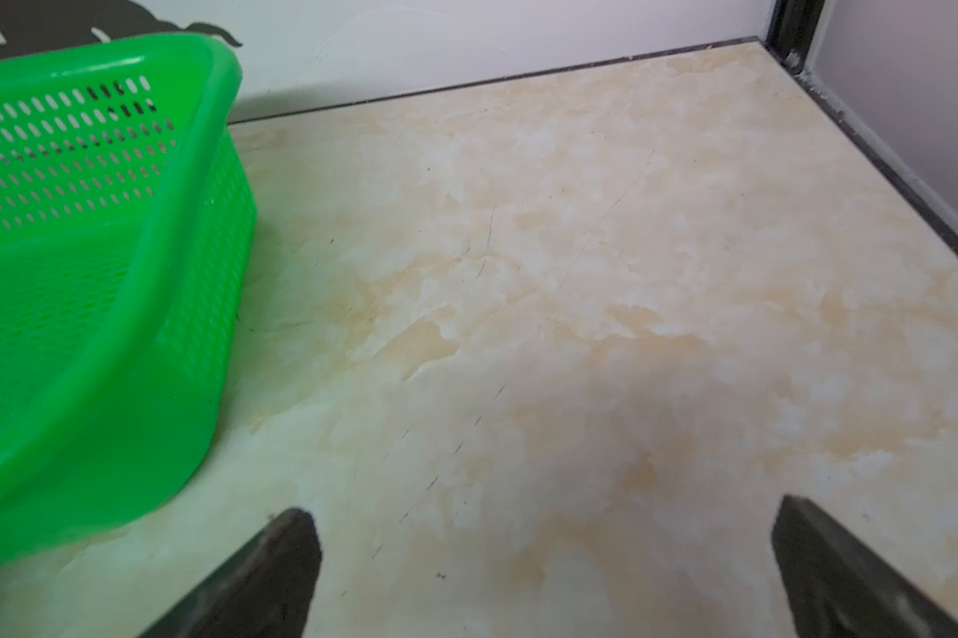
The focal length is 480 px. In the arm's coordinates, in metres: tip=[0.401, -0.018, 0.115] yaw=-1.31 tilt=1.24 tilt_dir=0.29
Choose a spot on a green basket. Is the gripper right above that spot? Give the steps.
Green basket: at (69, 206)
Going straight down, the gripper lands at: (574, 634)
Gap right in the image ≈ -0.321 m
Gap up in the image ≈ 0.209 m
Image right, in the arm's axes = (cos(yaw), sin(yaw)) = (cos(-1.31), sin(-1.31)) = (0.258, -0.966)
Image up, in the arm's axes = (-sin(yaw), cos(yaw)) = (0.966, 0.258)
Move = gap right · image right + gap up · image up = -0.321 · (0.258, -0.966) + 0.209 · (0.966, 0.258) = (0.119, 0.364) m
Target = tip + move = (0.401, -0.018) + (0.119, 0.364) = (0.520, 0.346) m
Distance to move = √(0.119² + 0.364²) = 0.383 m
Lined up (within 0.02 m)? 0.383 ≥ 0.02, so no
